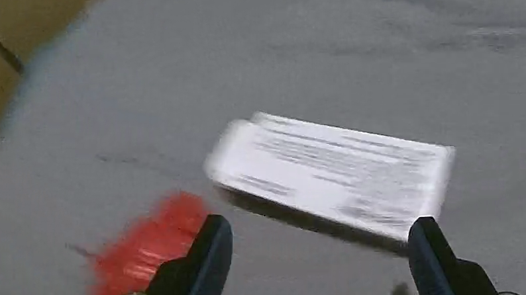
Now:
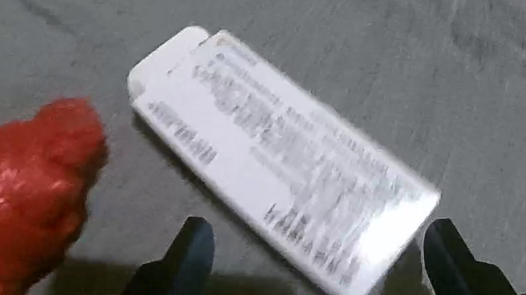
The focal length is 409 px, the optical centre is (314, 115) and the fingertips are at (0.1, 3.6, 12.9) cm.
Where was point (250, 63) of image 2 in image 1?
[286, 124]
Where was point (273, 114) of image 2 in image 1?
[317, 148]
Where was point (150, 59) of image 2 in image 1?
[213, 152]
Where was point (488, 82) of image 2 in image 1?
[461, 64]
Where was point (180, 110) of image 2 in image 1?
[250, 172]
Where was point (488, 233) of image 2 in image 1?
[503, 160]
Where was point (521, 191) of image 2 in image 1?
[515, 122]
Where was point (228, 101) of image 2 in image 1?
[283, 153]
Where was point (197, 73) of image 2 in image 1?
[251, 145]
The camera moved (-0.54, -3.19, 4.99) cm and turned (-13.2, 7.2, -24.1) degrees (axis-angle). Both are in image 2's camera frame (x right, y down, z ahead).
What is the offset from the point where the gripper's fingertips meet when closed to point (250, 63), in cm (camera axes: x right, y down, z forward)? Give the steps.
Same point in image 1: (286, 124)
Lens distortion: small
Corrected for the turn = (286, 124) rotated by (13.2, -7.2, 24.1) degrees = (252, 7)
Shift in y = 7 - 63 = -56 px
Pixels from centre = 7 - 115 = -108 px
Depth = (focal length · move down - pixels from centre · move ahead) / shift = (409 · (-3.19) - (-108) · 4.99) / (-56) = (-1304.71 - (-538.92)) / (-56) = -765.79 / (-56) = 13.7 cm
Right of the camera = (x - centre x) · depth / focal length = (250 - 314) · 13.7 / 409 = -2.1 cm
Down from the camera = (y - centre y) · depth / focal length = (63 - 115) · 13.7 / 409 = -1.7 cm
From the fingertips = (right, down, depth) - fingertips = (-2.1, -1.7, 13.7) - (0.1, 3.6, 12.9) = (-2.2, -5.3, 0.8) cm
Between the fingers? no
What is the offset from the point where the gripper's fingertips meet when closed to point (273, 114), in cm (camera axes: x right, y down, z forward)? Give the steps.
Same point in image 1: (317, 148)
Lens distortion: small
Corrected for the turn = (317, 148) rotated by (13.2, -7.2, 24.1) degrees = (272, 43)
Shift in y = 43 - 114 = -71 px
Pixels from centre = 43 - 115 = -72 px
Depth = (focal length · move down - pixels from centre · move ahead) / shift = (409 · (-3.19) - (-72) · 4.99) / (-71) = (-1304.71 - (-359.28)) / (-71) = -945.43 / (-71) = 13.3 cm
Right of the camera = (x - centre x) · depth / focal length = (273 - 314) · 13.3 / 409 = -1.3 cm
Down from the camera = (y - centre y) · depth / focal length = (114 - 115) · 13.3 / 409 = 0.0 cm
From the fingertips = (right, down, depth) - fingertips = (-1.3, 0.0, 13.3) - (0.1, 3.6, 12.9) = (-1.4, -3.6, 0.4) cm
Between the fingers? no
